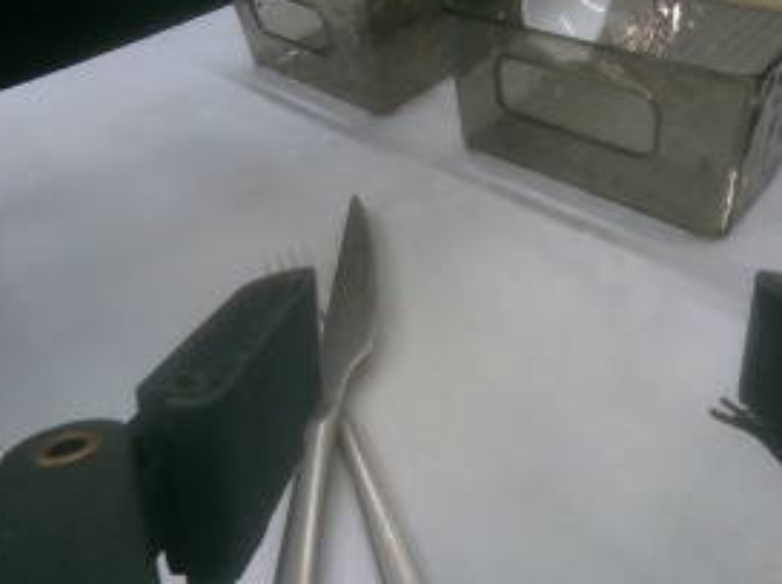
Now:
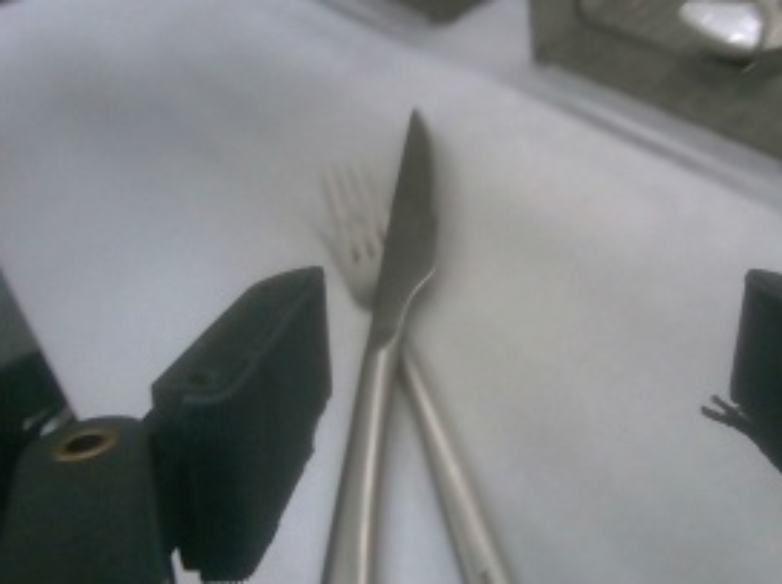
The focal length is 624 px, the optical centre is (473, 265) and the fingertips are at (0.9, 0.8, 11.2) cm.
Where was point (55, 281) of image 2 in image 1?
out of view
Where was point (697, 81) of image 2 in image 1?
[611, 163]
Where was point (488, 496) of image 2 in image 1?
[422, 559]
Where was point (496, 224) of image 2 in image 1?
[432, 298]
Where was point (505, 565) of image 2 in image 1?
out of view
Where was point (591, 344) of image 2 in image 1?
[520, 406]
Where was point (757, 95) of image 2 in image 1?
[663, 174]
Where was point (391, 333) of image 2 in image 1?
[331, 405]
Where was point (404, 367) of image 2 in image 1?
[343, 437]
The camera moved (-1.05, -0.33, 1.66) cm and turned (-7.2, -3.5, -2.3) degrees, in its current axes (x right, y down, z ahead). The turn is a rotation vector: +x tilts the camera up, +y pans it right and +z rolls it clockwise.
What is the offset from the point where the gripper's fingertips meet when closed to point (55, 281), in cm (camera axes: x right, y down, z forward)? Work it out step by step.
In image 1: out of view, so can't triangulate
Depth by eye ≈ 25.2 cm
Right of the camera = (x - centre x) · depth / focal length = (55 - 473) · 25.2 / 624 = -16.9 cm
Down from the camera = (y - centre y) · depth / focal length = (281 - 265) · 25.2 / 624 = 0.6 cm
Offset = (right, down, depth) - fingertips = (-16.9, 0.6, 25.2) - (0.9, 0.8, 11.2) = (-17.8, -0.2, 14.0) cm
Between the fingers? no
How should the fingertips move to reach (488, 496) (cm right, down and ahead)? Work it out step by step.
In image 1: (422, 559)
Lens distortion: small
Without the rotation = (422, 559) rotated by (7.2, 3.5, 2.3) degrees = (452, 466)
Shift in x = 452 - 488 = -36 px
Pixels from centre = 452 - 473 = -21 px
Depth = (focal length · move right - pixels from centre · move ahead) / shift = (624 · (-1.05) - (-21) · 1.66) / (-36) = (-655.2 - (-34.86)) / (-36) = -620.34 / (-36) = 17.2 cm
Right of the camera = (x - centre x) · depth / focal length = (488 - 473) · 17.2 / 624 = 0.4 cm
Down from the camera = (y - centre y) · depth / focal length = (496 - 265) · 17.2 / 624 = 6.4 cm
Offset = (right, down, depth) - fingertips = (0.4, 6.4, 17.2) - (0.9, 0.8, 11.2) = (-0.5, 5.6, 6.0) cm
Between the fingers? no
